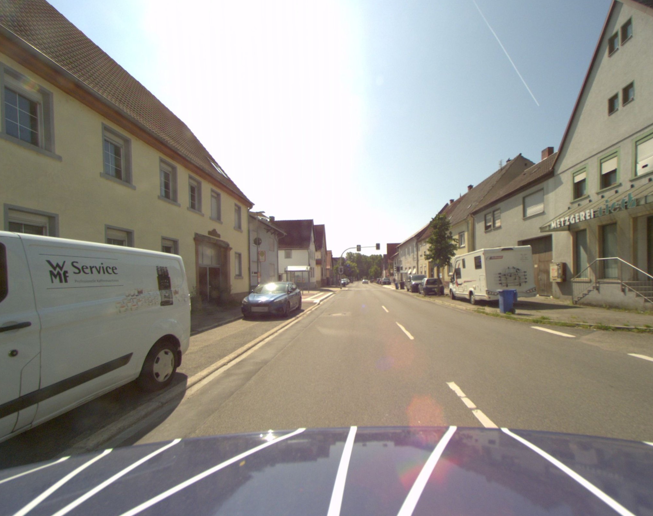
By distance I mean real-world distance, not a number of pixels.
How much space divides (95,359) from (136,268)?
1253mm

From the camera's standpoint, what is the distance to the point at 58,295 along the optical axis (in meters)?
3.01

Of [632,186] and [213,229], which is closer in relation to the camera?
[632,186]

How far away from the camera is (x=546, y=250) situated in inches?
648

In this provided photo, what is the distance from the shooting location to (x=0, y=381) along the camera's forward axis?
2.43 metres

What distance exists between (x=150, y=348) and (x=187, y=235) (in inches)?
410

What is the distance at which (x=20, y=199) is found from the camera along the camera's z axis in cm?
736

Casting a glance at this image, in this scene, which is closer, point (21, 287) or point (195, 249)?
point (21, 287)

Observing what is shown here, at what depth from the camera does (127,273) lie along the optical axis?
3.93 meters

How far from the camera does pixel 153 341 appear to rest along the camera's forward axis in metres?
4.11

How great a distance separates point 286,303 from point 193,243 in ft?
17.7

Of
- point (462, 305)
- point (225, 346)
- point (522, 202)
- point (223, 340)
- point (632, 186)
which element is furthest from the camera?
point (522, 202)

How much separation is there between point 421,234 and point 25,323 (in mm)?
48712

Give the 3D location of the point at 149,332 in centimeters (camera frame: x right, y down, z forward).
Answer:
(-230, 100, 407)

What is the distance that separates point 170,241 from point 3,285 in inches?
412

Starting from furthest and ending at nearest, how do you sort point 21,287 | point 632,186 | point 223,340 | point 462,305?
1. point 462,305
2. point 632,186
3. point 223,340
4. point 21,287

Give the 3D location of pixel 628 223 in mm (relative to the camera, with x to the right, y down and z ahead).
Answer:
(11922, -1349, 10536)

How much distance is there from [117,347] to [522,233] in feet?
70.2

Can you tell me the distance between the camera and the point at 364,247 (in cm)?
4393

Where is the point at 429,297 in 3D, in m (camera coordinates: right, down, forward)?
(8.32, 3.16, 22.46)

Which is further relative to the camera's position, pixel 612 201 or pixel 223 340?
pixel 612 201

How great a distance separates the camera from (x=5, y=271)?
2655 millimetres

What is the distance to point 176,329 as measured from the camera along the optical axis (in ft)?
15.5
